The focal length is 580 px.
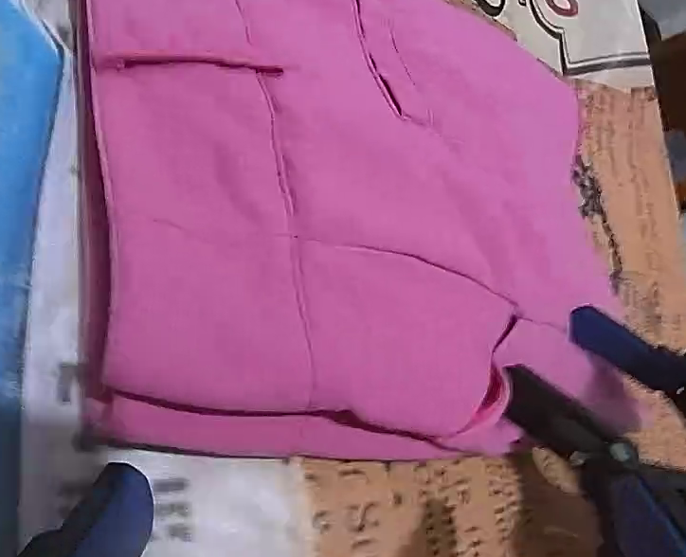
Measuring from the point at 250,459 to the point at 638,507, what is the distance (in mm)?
83

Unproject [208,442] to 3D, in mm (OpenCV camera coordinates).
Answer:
(-29, 34, 118)

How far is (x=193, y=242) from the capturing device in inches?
4.95

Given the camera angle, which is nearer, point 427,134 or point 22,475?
point 22,475

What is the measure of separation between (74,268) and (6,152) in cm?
3.6

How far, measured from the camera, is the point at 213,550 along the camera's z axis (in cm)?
11.1

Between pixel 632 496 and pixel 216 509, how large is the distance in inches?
3.37

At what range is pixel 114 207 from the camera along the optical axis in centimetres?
11.9

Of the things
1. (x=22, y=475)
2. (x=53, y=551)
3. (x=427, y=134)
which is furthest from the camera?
(x=427, y=134)

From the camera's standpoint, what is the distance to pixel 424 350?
0.511ft

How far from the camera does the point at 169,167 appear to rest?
0.131m

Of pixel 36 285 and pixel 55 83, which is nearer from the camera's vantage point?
pixel 36 285

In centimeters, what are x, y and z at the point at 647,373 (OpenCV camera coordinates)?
(13.6, 4.1, 23.3)

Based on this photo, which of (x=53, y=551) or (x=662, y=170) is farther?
(x=662, y=170)

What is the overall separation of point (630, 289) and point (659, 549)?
0.341 meters

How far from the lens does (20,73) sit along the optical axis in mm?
134

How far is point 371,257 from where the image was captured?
0.508 feet

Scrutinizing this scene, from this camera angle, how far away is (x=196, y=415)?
118 mm

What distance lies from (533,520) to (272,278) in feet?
0.391

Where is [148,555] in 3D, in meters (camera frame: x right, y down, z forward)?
(-0.040, 0.055, 0.104)

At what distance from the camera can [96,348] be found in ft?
0.378

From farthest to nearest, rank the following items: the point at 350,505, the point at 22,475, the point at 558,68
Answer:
the point at 558,68, the point at 350,505, the point at 22,475

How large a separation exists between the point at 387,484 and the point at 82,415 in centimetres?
7.7
